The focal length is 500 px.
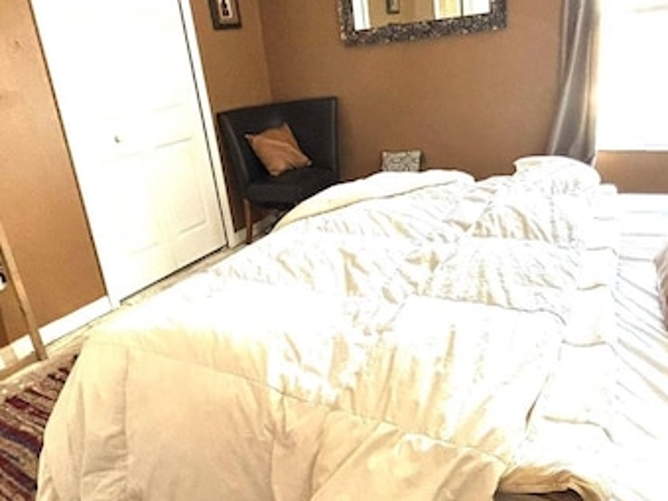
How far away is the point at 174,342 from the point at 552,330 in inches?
32.5

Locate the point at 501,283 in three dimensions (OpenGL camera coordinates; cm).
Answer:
(41, -7, -122)

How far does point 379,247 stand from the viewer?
4.94 feet

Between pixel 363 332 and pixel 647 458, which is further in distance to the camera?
pixel 363 332

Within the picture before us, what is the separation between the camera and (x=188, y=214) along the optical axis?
337 centimetres

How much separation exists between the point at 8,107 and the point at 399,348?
7.57 feet

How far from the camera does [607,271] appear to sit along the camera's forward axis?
126 cm

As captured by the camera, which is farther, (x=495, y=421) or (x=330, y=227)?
(x=330, y=227)

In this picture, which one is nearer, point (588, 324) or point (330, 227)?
point (588, 324)

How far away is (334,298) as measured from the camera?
1.29m

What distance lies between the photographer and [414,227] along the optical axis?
5.33 ft

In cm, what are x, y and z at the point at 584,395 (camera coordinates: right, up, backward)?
(44, -25, -90)

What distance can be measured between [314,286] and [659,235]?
1.08m

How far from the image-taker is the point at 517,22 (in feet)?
9.42

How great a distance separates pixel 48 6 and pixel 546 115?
9.24ft

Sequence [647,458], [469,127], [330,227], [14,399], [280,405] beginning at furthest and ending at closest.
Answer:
1. [469,127]
2. [14,399]
3. [330,227]
4. [280,405]
5. [647,458]

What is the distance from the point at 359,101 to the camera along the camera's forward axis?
3564 millimetres

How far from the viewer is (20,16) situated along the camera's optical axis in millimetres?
2338

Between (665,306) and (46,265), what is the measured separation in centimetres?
265

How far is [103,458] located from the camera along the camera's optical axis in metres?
1.22

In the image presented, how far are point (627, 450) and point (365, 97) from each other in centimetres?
307

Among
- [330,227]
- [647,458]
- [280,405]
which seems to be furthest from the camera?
[330,227]

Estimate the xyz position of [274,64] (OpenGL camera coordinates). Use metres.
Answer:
(-0.45, 1.47, -3.79)
